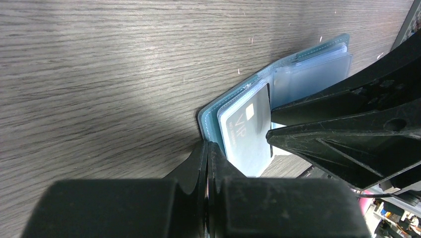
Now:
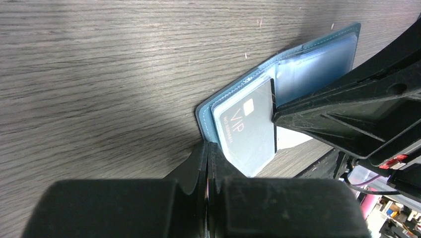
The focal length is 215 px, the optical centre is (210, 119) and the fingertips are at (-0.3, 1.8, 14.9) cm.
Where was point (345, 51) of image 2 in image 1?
[336, 61]
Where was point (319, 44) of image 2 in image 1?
[312, 53]
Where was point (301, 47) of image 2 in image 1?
[295, 56]
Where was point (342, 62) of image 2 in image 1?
[335, 72]
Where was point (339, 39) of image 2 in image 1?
[330, 49]
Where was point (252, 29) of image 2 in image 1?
[244, 47]
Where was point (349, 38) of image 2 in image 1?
[340, 48]
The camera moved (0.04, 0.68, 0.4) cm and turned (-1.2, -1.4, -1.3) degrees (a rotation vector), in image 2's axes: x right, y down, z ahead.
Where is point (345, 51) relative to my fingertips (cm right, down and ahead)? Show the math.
In image 1: (336, 61)
Lens distortion: small
With the camera's turn undone = (336, 61) rotated by (1.2, 1.4, 1.3) degrees = (345, 58)
Parallax in y = 58 - 51 = 7 px, too small to triangulate
Depth by eye: about 18.3 cm
Right of the camera: about 11.6 cm
Down from the camera: about -5.9 cm
From the fingertips = (right, down, depth) - fingertips = (11.6, -5.9, 18.3) - (-0.3, 1.8, 14.9) = (11.9, -7.7, 3.4) cm
Between the fingers? no
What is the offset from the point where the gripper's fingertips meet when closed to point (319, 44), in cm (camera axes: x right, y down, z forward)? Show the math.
In image 1: (312, 53)
Lens distortion: small, but the point shifts too little to triangulate reliably
Depth by eye: about 17.0 cm
Right of the camera: about 8.8 cm
Down from the camera: about -6.0 cm
From the fingertips = (right, down, depth) - fingertips = (8.8, -6.0, 17.0) - (-0.3, 1.8, 14.9) = (9.1, -7.8, 2.1) cm
Between the fingers? no
